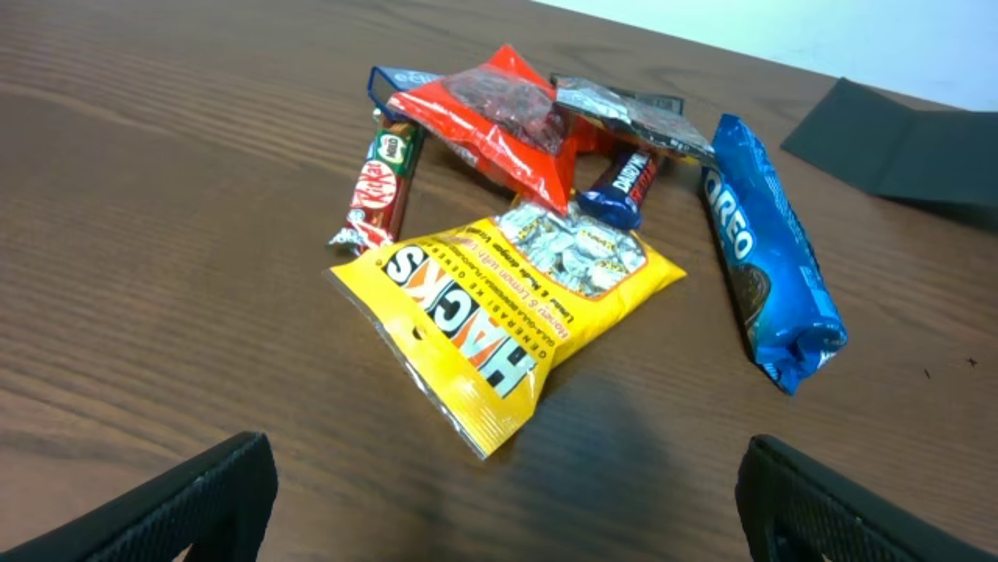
Q: Which side edge, left or right, would the blue Oreo pack at (796,330) leave the frame through if it took the longest horizontal path out?
1: left
2: right
A: 1
Q: If the image were flipped vertically, which would be further left, the blue packet at (390,78) or the blue Oreo pack at (796,330)?
1: the blue packet
2: the blue Oreo pack
A: 1
Q: If you index the photo as a matrix with rows counted from the top, does the blue packet at (390,78) sit in a later row than the KitKat bar at (371,227)?
1: yes
2: no
A: 2
Q: Sweeping upward from the bottom border of the picture, would the KitKat bar at (371,227) be reached after the blue packet at (390,78)?
1: no
2: yes
A: 1
